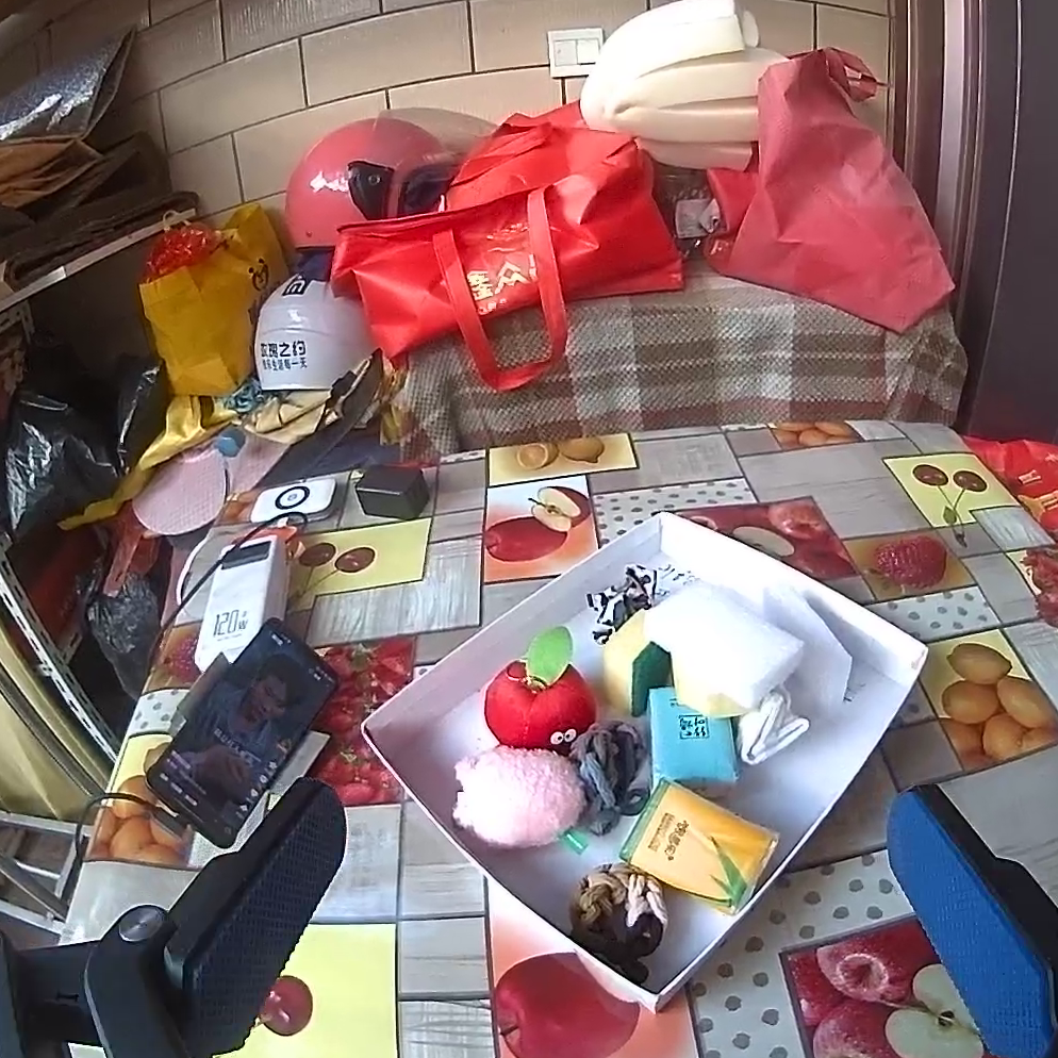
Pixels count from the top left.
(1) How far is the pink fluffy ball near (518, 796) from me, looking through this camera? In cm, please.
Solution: It's roughly 35.2 cm from the lens.
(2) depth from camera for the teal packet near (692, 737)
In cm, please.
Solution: I'd estimate 39.1 cm.
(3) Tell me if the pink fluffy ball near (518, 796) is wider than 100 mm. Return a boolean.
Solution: False
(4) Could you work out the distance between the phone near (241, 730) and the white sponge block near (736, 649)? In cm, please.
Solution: Looks like 32.8 cm.
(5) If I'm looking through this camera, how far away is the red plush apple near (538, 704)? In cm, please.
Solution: The red plush apple near (538, 704) sits about 39.7 cm away.
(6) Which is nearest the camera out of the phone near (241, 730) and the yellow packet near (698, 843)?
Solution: That's the yellow packet.
